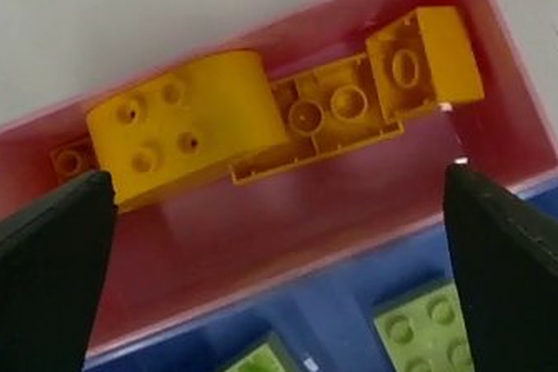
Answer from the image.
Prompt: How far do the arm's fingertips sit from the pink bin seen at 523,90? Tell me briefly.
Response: The separation between the fingertips and the pink bin seen at 523,90 measures 8.3 cm.

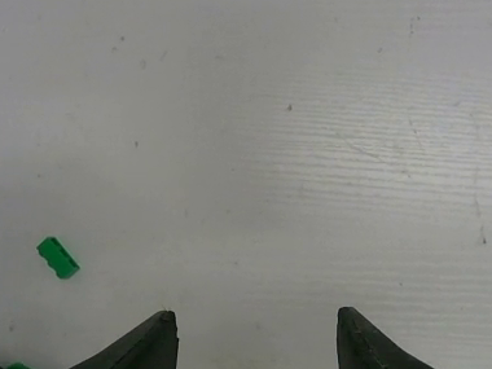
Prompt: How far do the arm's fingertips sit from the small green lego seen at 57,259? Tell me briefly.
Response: The separation between the fingertips and the small green lego seen at 57,259 measures 18.0 cm.

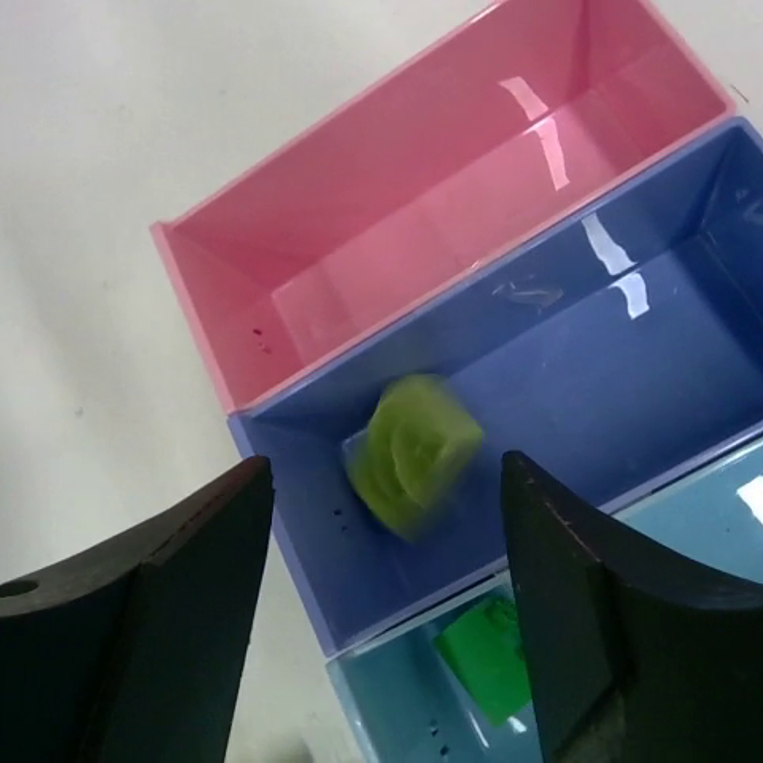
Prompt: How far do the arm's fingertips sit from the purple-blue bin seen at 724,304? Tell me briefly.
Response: The separation between the fingertips and the purple-blue bin seen at 724,304 measures 14.5 cm.

